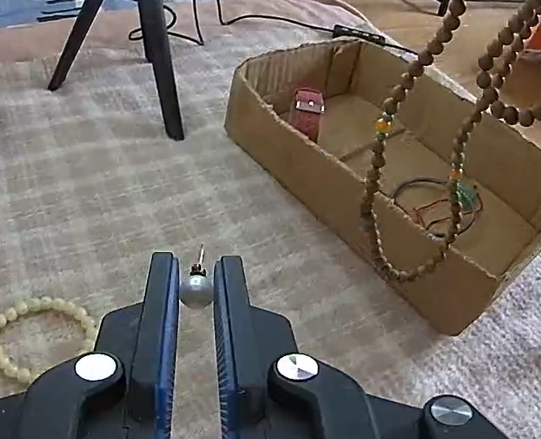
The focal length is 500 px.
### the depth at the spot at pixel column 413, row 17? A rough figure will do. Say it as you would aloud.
one hundred seventy-two centimetres

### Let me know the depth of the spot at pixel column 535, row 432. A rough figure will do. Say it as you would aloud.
twenty-six centimetres

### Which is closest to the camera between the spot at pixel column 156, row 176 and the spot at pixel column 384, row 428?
the spot at pixel column 384, row 428

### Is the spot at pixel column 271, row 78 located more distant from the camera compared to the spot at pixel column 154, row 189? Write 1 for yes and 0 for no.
1

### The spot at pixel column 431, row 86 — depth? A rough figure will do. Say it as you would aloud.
forty-three centimetres

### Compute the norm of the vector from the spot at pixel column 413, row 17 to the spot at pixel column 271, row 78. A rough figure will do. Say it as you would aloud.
one hundred fifty-four centimetres

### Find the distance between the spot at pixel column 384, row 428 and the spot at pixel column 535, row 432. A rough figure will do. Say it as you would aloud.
twenty-seven centimetres

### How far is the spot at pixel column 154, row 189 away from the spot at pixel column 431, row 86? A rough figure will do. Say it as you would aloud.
twenty-six centimetres

